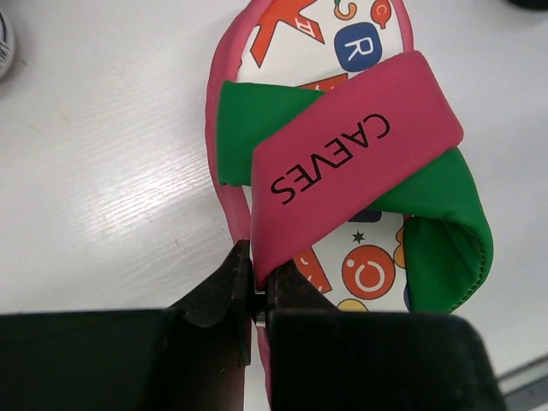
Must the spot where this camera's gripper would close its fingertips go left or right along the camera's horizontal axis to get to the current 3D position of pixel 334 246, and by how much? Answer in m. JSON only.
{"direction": "right", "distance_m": 0.033}

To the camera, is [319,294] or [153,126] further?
[153,126]

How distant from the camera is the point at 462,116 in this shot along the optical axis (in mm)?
220

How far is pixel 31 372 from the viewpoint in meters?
0.030

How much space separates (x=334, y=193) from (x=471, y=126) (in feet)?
0.535

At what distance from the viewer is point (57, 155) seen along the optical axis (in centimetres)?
21.2

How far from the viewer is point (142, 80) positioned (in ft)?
0.688

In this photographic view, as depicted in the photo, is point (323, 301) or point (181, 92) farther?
point (181, 92)

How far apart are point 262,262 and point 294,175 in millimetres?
32

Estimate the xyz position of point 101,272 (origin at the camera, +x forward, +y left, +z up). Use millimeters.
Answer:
(220, 116, -41)

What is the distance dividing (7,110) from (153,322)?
24.4cm

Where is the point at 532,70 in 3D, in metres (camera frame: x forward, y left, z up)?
(0.219, -0.169, 0.092)

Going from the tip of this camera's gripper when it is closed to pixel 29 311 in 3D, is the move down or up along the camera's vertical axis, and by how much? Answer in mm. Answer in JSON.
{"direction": "down", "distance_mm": 53}

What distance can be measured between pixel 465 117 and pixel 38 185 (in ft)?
0.925

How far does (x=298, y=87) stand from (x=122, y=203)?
5.61 inches

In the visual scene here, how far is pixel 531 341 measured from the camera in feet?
0.780

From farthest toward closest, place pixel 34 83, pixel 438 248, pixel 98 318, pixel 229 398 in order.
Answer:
pixel 34 83 → pixel 438 248 → pixel 229 398 → pixel 98 318

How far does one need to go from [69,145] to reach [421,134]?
20.6 cm

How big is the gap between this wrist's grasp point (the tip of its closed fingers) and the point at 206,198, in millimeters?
83

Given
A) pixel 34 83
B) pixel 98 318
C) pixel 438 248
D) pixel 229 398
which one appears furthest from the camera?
pixel 34 83

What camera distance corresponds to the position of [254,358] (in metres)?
0.113

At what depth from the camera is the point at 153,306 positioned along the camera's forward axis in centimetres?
22.4

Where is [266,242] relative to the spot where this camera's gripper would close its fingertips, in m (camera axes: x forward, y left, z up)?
(-0.039, -0.003, 0.006)

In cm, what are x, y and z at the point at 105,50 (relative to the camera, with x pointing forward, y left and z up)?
(20.7, 10.7, 10.0)

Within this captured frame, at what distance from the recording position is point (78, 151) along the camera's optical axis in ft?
0.696

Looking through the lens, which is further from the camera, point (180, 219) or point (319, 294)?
point (180, 219)

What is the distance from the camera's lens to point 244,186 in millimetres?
150
